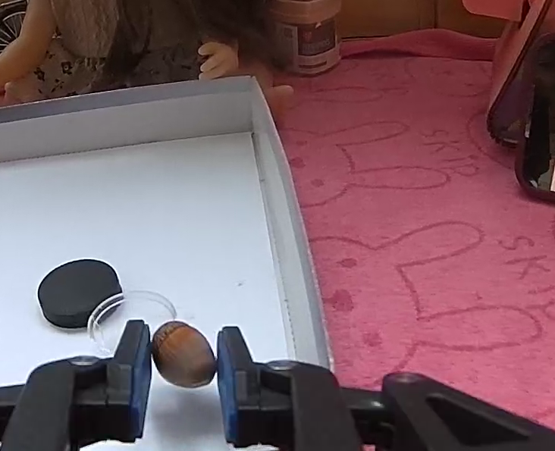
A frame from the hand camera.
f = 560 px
distance from camera to the spot at (386,255)? Roughly is fine.
236 mm.
Say whether the spot at (498,82) is located less than 600 mm from the camera that shot this.
Yes.
How distant is the spot at (462,408) from the spot at (386,255)? Roughly is fine.
155 mm.
The spot at (422,183) and the spot at (462,408): which of them is farther from the lens?
The spot at (422,183).
what depth is the spot at (352,214) at
Roughly is fine.
260 mm.
